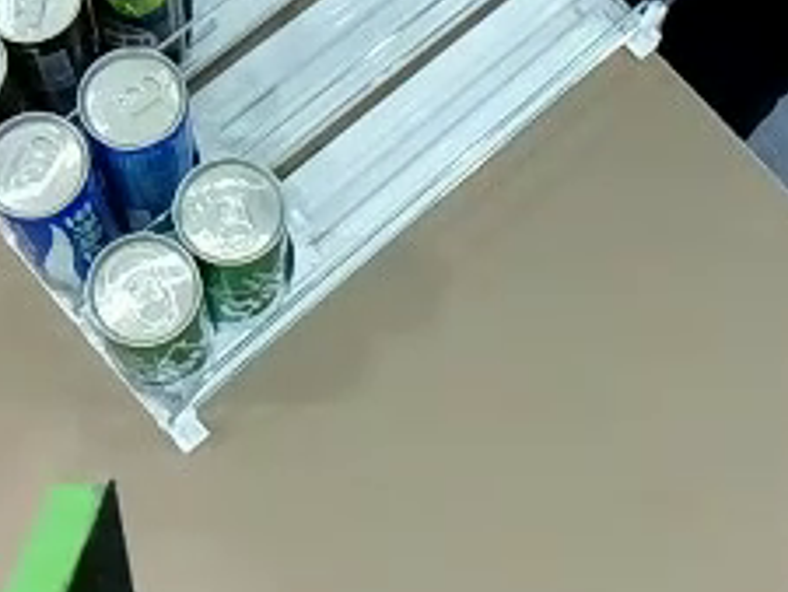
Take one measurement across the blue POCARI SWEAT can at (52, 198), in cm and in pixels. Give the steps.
True size ≈ 4.6 cm
Edge pixels: (12, 229), (91, 170)
Apparent size = sqrt((91 - 12)^2 + (229 - 170)^2) = 99 px
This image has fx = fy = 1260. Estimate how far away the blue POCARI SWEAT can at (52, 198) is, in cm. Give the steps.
Depth = focal length * true size / apparent size = 1260 * 4.6 / 99 = 58.5 cm
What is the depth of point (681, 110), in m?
0.759
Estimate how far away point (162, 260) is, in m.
0.548
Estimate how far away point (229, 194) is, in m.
0.564
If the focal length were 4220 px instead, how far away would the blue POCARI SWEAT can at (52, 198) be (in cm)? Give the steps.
Depth = focal length * true size / apparent size = 4220 * 4.6 / 99 = 196.1 cm
